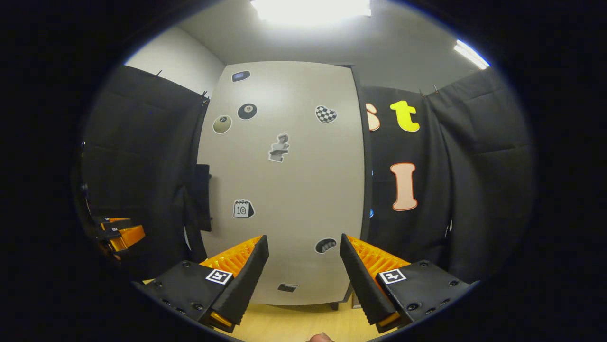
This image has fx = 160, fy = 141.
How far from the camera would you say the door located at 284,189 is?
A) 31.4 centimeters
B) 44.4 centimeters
A)
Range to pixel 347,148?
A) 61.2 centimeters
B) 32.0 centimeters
B)
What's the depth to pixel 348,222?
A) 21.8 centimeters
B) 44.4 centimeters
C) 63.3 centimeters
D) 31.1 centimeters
D)
